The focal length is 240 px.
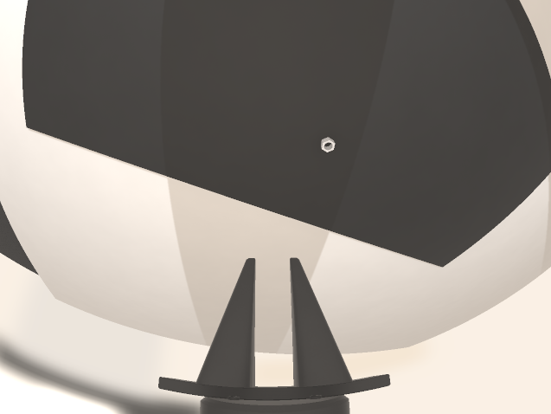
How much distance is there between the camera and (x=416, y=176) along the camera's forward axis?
0.672 ft

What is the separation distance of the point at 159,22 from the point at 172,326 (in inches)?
26.20

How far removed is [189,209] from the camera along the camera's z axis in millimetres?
231

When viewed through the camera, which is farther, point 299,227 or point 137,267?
point 137,267

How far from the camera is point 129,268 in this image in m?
0.323

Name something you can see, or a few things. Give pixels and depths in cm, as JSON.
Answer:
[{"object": "nut", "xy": [329, 147], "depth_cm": 18.0}]

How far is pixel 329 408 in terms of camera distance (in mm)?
63

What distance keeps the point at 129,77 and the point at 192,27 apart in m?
0.058

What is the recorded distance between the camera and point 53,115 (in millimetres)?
136

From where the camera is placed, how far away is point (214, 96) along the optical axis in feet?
0.487

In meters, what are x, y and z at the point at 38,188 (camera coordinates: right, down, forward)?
(-0.296, -0.023, 0.195)

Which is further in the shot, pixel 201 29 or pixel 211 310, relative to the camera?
pixel 211 310

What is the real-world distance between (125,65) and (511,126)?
0.353 m

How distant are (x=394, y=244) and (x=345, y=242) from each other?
74mm

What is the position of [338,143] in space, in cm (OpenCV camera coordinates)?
(5.0, -5.0, 18.0)

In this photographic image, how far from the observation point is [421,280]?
39.9 cm

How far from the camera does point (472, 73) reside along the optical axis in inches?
4.92

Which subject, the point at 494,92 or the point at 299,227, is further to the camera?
the point at 299,227
